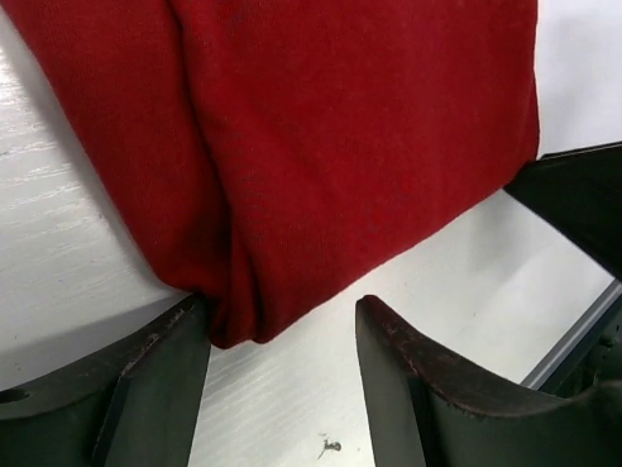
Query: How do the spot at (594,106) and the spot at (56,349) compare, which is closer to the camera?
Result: It looks like the spot at (56,349) is nearer.
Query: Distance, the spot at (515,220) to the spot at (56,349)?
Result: Straight line: 10.0 in.
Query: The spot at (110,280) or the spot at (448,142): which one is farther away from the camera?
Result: Probably the spot at (448,142).
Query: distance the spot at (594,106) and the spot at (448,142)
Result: About 8.9 in, straight-line.
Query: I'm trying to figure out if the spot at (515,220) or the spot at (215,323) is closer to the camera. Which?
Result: Should be the spot at (215,323).
